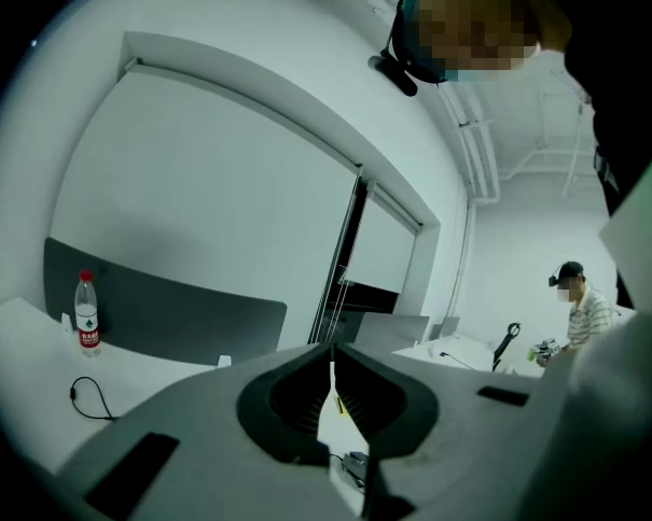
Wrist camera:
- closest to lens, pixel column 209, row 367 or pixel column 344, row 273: Pixel column 209, row 367.
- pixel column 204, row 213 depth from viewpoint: 0.477 m.
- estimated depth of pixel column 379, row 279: 1.097 m.
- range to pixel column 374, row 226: 1.005 m.
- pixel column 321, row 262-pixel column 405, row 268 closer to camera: Pixel column 321, row 262.
